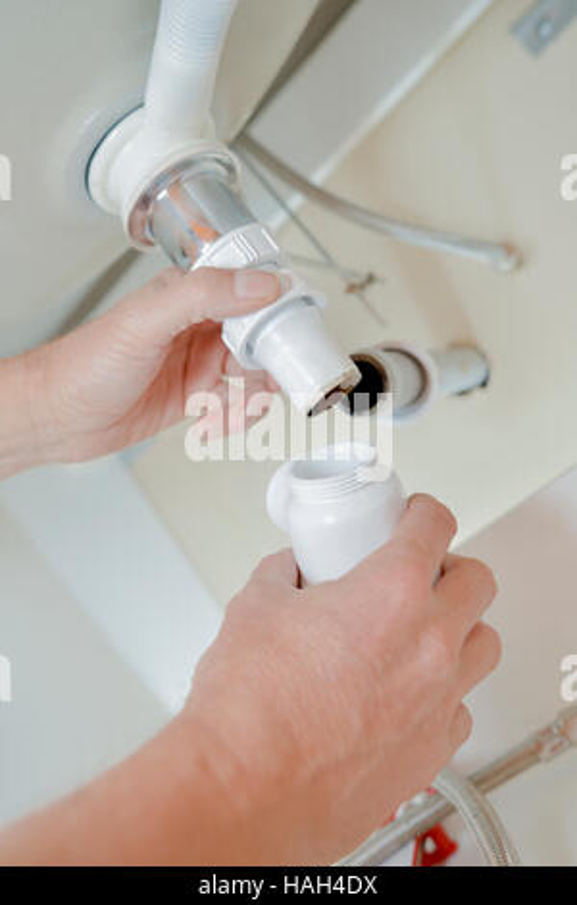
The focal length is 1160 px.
[INFO] deeper of the flexible water supply line @ (383,222) and the white plastic connector @ (281,324): the flexible water supply line
[INFO] farther target (point (416,680), point (383,364)): point (383,364)
[INFO] sensor-to-point (435,172) distance: 79.4 cm
[INFO] range to point (310,124): 81.9 cm
